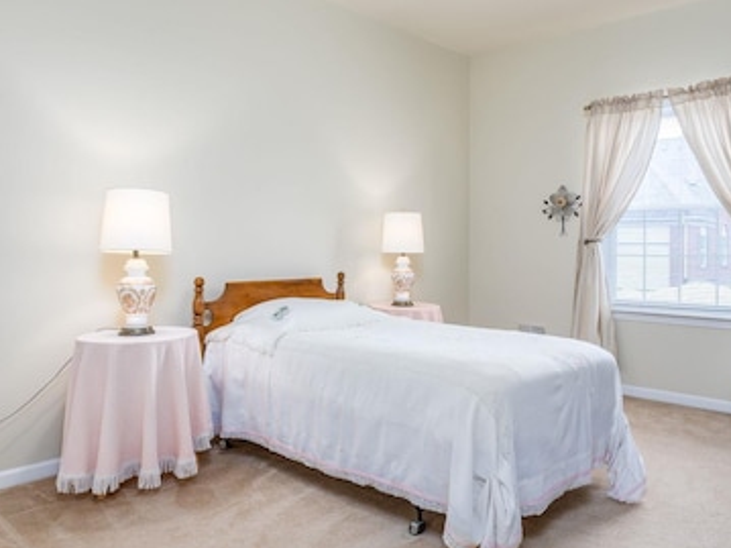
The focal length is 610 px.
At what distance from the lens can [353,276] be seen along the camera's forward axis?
13.8 ft

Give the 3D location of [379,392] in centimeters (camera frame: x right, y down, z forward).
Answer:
(7, 46, 237)

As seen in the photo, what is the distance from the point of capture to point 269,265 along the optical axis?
373 centimetres

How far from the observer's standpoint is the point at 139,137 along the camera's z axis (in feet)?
10.5

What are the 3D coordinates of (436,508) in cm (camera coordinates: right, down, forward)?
(26, 82, 215)

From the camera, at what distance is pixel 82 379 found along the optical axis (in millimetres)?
2607

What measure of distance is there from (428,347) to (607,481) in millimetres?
1037

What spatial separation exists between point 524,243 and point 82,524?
3.46m

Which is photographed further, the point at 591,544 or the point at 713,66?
the point at 713,66

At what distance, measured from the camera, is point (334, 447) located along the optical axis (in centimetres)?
254

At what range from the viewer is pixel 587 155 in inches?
166

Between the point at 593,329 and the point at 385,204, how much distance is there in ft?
5.65

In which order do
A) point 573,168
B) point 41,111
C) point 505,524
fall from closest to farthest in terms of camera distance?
1. point 505,524
2. point 41,111
3. point 573,168

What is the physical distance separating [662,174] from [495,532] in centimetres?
299

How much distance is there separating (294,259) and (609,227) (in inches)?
85.9

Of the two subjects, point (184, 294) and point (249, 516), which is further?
point (184, 294)

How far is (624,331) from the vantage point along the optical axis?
414 cm

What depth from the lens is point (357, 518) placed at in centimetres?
240

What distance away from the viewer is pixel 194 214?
3.40m

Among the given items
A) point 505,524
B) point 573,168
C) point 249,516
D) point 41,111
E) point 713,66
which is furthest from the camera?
point 573,168

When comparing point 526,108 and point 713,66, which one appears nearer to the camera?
point 713,66

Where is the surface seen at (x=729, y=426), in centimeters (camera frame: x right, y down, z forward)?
(213, 89, 338)

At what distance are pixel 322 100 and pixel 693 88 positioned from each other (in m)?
2.40
